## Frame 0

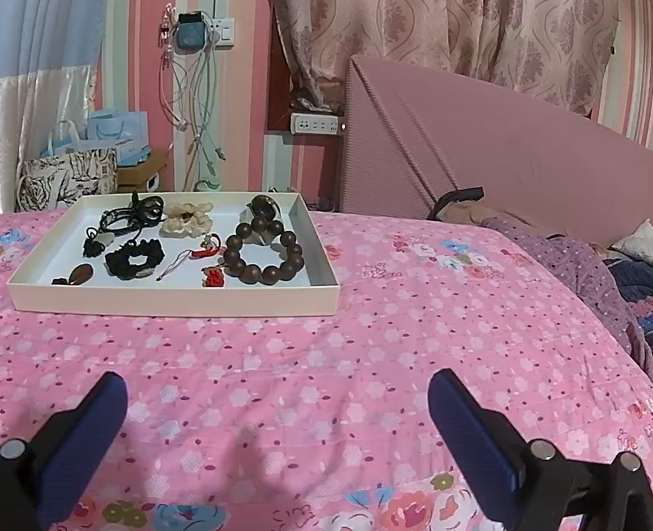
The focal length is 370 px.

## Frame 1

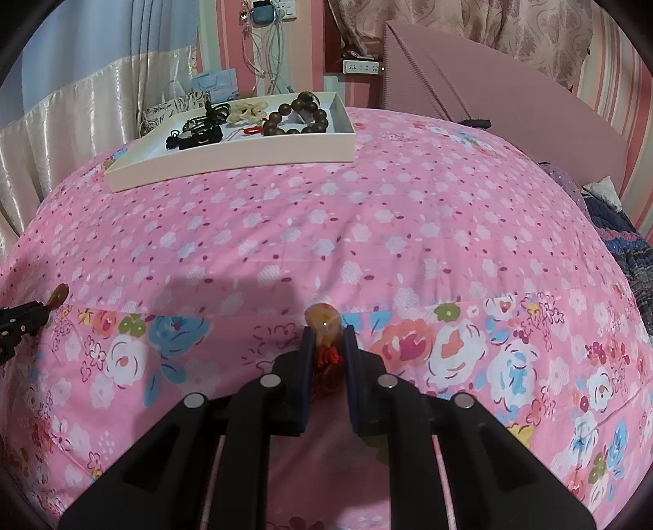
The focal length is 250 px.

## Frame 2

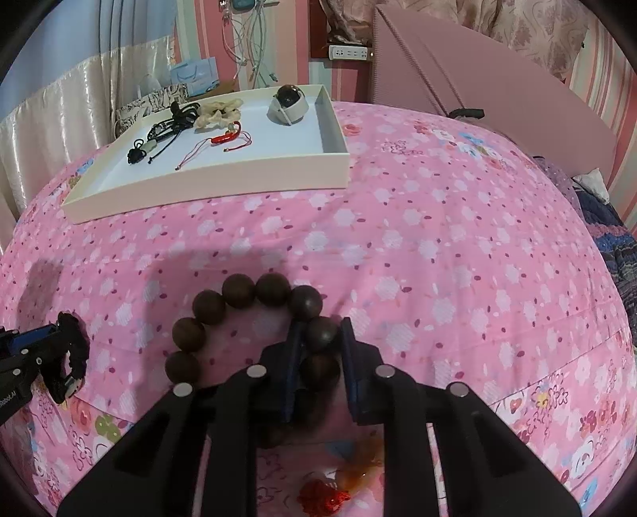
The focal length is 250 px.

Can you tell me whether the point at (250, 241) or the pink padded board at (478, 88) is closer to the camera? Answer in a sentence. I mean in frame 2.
Out of the point at (250, 241) and the pink padded board at (478, 88), closest to the camera is the point at (250, 241).
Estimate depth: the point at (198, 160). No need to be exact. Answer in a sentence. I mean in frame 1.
The camera's distance to the point at (198, 160) comes out to 0.23 meters.
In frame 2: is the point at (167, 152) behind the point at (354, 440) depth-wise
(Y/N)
Y
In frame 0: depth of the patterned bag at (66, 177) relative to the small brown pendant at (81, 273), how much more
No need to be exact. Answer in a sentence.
Seen from the camera, the patterned bag at (66, 177) lies further off than the small brown pendant at (81, 273) by about 0.30 meters.
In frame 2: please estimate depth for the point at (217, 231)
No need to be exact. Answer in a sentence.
The distance from the camera to the point at (217, 231) is 0.17 meters.
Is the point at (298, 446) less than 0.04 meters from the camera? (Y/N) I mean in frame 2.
N
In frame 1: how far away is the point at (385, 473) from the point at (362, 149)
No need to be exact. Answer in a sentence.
The distance of the point at (362, 149) from the point at (385, 473) is about 0.29 meters.
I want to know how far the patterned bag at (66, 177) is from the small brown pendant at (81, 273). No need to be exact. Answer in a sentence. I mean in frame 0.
The actual distance between the patterned bag at (66, 177) and the small brown pendant at (81, 273) is close to 0.46 meters.
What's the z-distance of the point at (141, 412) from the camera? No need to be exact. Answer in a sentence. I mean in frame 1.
The camera sees the point at (141, 412) at a depth of 0.09 meters.
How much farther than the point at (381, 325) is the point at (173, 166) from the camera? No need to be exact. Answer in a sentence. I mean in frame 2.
The depth gap between the point at (381, 325) and the farther point at (173, 166) is 0.10 meters.
